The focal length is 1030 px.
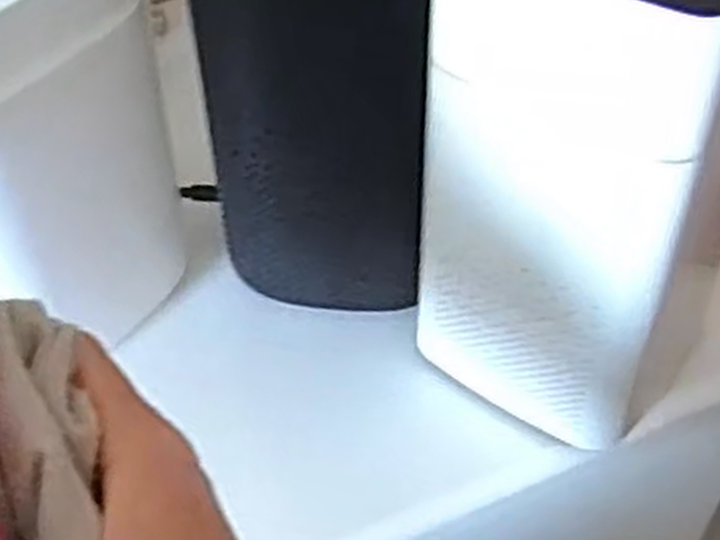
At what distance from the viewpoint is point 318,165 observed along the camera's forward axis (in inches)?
16.24

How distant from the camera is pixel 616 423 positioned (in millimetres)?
419

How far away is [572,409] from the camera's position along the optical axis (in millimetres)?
416

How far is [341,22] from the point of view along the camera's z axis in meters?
0.357

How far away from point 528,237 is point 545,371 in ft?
0.223

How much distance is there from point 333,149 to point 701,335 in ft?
0.592

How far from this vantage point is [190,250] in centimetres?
49.9

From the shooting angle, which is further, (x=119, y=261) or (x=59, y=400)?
(x=119, y=261)

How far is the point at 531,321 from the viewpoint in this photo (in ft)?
1.295

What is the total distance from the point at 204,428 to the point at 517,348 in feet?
0.502

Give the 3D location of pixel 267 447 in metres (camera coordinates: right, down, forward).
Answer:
(-0.042, 0.080, 0.471)

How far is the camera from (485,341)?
427mm

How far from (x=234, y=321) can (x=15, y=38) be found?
0.624 ft

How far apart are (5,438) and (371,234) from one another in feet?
0.708

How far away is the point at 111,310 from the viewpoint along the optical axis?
460 millimetres

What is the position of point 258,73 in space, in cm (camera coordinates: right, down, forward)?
(-3.9, -7.6, 39.2)

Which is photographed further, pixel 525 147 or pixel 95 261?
pixel 95 261

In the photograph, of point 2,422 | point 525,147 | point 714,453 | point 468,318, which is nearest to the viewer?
point 2,422

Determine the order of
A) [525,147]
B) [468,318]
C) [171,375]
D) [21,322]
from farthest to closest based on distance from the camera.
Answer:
1. [171,375]
2. [468,318]
3. [525,147]
4. [21,322]

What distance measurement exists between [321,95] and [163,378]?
16.8cm

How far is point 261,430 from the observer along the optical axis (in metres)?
0.474

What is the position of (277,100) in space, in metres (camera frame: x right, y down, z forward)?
(-0.033, -0.066, 0.398)
